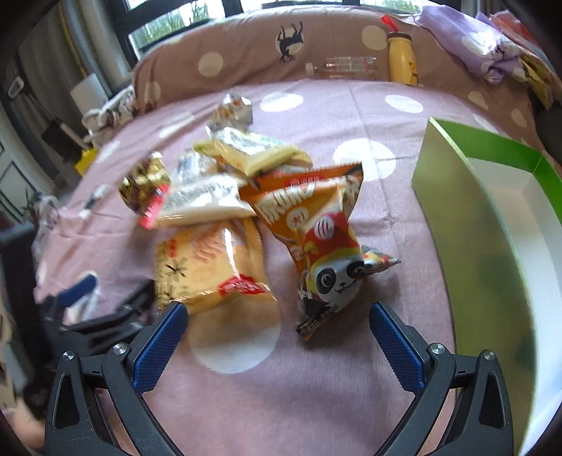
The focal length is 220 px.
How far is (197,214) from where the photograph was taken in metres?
0.143

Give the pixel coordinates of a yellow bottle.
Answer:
[402, 61]

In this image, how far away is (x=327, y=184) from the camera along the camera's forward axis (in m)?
0.113

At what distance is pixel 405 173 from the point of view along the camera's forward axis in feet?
0.596

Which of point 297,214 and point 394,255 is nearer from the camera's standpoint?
point 297,214

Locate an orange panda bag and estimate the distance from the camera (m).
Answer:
(323, 241), 0.106 m

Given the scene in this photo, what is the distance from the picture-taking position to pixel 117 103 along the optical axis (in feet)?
1.354

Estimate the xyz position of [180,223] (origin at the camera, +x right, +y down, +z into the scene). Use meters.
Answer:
(-0.071, -0.011, 0.143)

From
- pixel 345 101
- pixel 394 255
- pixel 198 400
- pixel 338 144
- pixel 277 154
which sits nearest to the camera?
pixel 198 400

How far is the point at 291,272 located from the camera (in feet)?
0.492

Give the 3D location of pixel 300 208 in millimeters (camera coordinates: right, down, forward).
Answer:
(11, -17, 114)

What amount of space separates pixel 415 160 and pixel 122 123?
27.85 inches

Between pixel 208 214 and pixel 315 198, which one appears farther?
pixel 208 214

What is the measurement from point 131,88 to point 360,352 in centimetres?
81.7

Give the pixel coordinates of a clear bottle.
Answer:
[344,66]

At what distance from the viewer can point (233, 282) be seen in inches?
4.80

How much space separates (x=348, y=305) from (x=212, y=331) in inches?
3.66

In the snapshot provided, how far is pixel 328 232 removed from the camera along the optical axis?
0.342 ft

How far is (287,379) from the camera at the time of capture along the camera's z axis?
110mm

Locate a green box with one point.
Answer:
(492, 245)

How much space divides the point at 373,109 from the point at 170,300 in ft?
1.095
